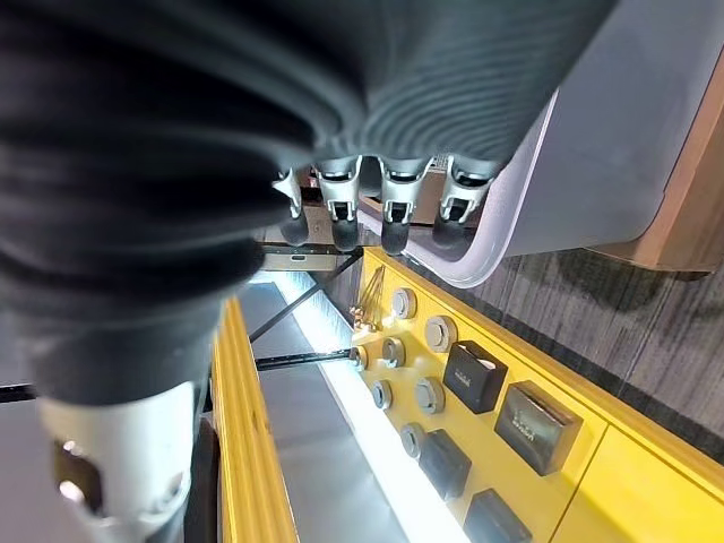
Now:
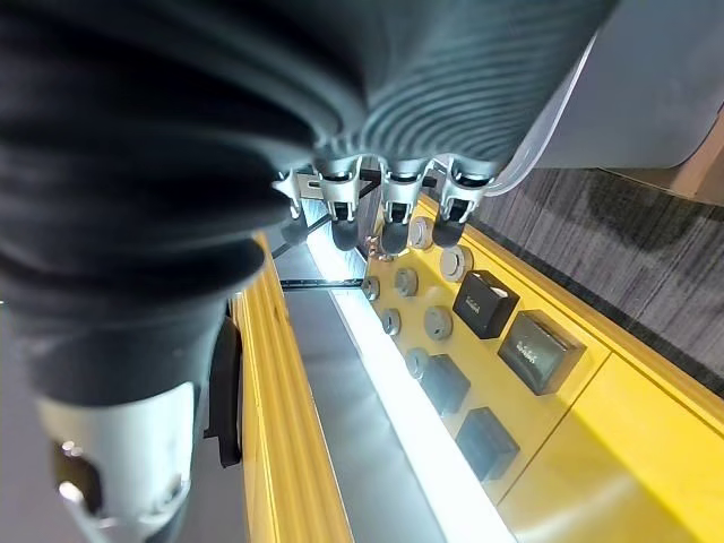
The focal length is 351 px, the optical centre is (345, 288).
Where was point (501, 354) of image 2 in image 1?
[498, 430]
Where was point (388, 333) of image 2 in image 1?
[380, 407]
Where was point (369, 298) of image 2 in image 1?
[358, 369]
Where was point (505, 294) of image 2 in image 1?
[492, 366]
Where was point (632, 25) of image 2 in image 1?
[573, 131]
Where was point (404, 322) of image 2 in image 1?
[395, 395]
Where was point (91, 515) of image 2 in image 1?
on the gripper
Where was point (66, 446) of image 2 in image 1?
on the gripper
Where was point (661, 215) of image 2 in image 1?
[629, 278]
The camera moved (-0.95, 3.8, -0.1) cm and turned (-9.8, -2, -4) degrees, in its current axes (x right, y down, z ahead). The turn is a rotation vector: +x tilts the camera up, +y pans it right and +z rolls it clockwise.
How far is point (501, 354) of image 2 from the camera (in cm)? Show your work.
Match in image 1: (498, 430)
Lens distortion: small
Without the rotation = (498, 430) rotated by (9.8, 2, 4) degrees = (496, 376)
Parallax in y = 376 − 354 = 22 px
Pixels from centre = 376 − 288 = 88 px
Depth = (focal length × move down − pixels from centre × move ahead) / parallax = (351 × 3.8 − 88 × (-0.1)) / 22 = (1333.8 − (-8.8)) / 22 = 1342.6 / 22 = 61.0 cm
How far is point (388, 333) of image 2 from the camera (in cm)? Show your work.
Match in image 1: (380, 407)
Lens distortion: small
Without the rotation = (380, 407) rotated by (9.8, 2, 4) degrees = (385, 346)
Parallax in y = 346 − 333 = 13 px
Pixels from centre = 346 − 288 = 58 px
Depth = (focal length × move down − pixels from centre × move ahead) / parallax = (351 × 3.8 − 58 × (-0.1)) / 13 = (1333.8 − (-5.8)) / 13 = 1339.6 / 13 = 103.0 cm
